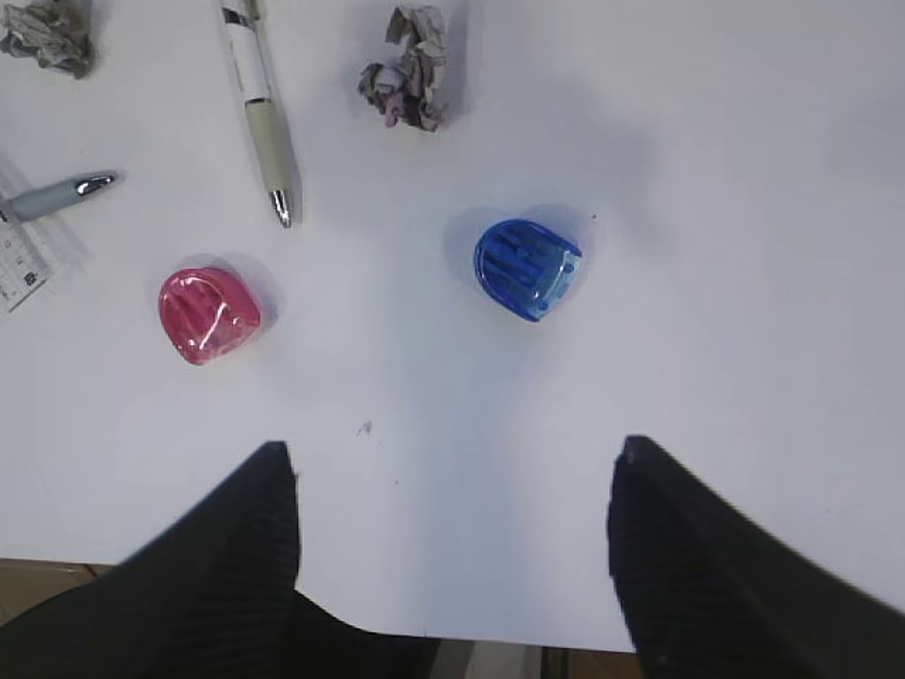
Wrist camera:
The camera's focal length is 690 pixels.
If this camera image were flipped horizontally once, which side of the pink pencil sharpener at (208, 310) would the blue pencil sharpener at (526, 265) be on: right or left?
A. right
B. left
B. left
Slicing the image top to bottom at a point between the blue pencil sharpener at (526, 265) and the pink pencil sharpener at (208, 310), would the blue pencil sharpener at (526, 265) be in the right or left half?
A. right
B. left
A. right
